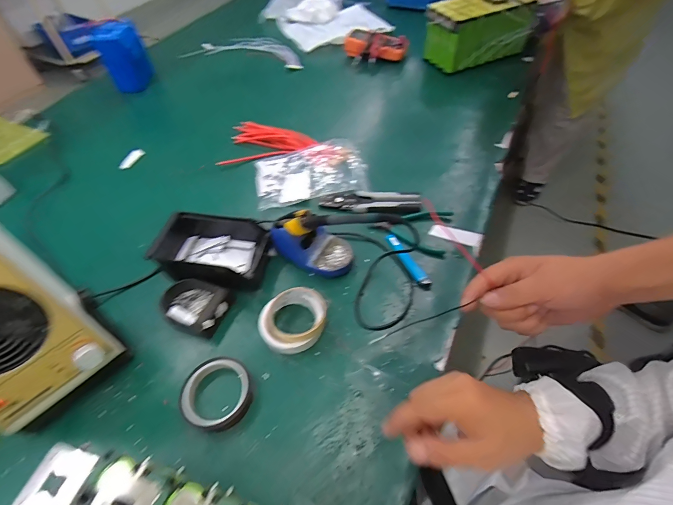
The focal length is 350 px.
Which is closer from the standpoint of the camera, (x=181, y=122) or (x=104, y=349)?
(x=104, y=349)

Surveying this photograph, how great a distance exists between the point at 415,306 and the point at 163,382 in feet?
1.269

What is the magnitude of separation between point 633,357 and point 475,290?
1197 mm

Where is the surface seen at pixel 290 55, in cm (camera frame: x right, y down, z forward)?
(-14.0, -59.8, 105.2)

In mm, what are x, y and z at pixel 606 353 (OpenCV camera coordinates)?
(907, 338, 1168)

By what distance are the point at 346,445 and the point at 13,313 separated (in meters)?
0.404

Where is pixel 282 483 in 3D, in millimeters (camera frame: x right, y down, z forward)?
(-62, 269, 405)

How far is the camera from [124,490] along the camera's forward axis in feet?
0.964

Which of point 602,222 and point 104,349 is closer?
point 104,349

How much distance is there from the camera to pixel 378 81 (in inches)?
40.36

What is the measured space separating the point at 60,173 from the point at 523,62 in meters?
1.216

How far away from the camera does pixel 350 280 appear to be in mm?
578

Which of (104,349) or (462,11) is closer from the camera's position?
(104,349)

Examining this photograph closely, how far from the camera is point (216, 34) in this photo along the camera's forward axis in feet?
3.874

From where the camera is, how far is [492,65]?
3.039 ft

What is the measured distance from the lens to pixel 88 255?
64.8 cm

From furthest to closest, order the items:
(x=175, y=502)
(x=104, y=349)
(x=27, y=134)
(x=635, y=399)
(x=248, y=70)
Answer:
(x=248, y=70)
(x=27, y=134)
(x=104, y=349)
(x=635, y=399)
(x=175, y=502)

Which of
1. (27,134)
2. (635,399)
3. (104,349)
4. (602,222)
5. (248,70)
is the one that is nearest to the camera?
(635,399)

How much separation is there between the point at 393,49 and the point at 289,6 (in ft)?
1.461

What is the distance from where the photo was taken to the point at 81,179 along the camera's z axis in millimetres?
783

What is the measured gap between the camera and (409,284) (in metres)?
0.563

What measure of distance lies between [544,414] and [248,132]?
776 mm

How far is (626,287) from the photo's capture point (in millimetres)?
326
